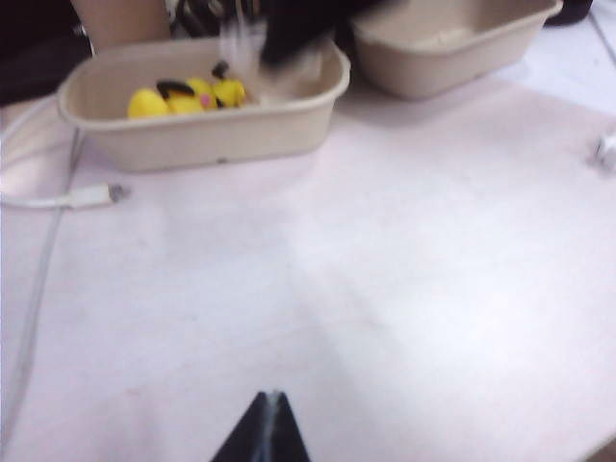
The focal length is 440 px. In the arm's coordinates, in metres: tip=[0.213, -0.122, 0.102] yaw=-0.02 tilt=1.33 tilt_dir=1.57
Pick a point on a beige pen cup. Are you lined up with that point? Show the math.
Beige pen cup: pixel (116, 19)
Going straight down, the gripper lands: below the picture
Error right in the picture: about -0.140 m
Error up in the picture: about 0.290 m
Picture right, in the arm's axes = (cos(yaw), sin(yaw)) = (cos(-0.02), sin(-0.02)) = (1.000, -0.020)
Picture up, in the arm's axes = (-sin(yaw), cos(yaw)) = (0.020, 1.000)
Move = error right * picture right + error up * picture up = -0.140 * (1.000, -0.020) + 0.290 * (0.020, 1.000) = (-0.134, 0.293) m
New position = tip + move = (0.213, -0.122) + (-0.134, 0.293) = (0.079, 0.171) m
Length of the move = sqrt((-0.134)^2 + 0.293^2) = 0.322 m
Lined up (within 0.02 m)? 0.322 >= 0.02, so no
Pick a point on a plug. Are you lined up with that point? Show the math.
Plug: pixel (92, 195)
Going straight down, the gripper lands: below the picture
Error right in the picture: about -0.134 m
Error up in the picture: about 0.168 m
Picture right, in the arm's axes = (cos(yaw), sin(yaw)) = (cos(-0.02), sin(-0.02)) = (1.000, -0.020)
Picture up, in the arm's axes = (-sin(yaw), cos(yaw)) = (0.020, 1.000)
Move = error right * picture right + error up * picture up = -0.134 * (1.000, -0.020) + 0.168 * (0.020, 1.000) = (-0.131, 0.171) m
New position = tip + move = (0.213, -0.122) + (-0.131, 0.171) = (0.082, 0.049) m
Length of the move = sqrt((-0.131)^2 + 0.171^2) = 0.215 m
Lined up (within 0.02 m)? 0.215 >= 0.02, so no
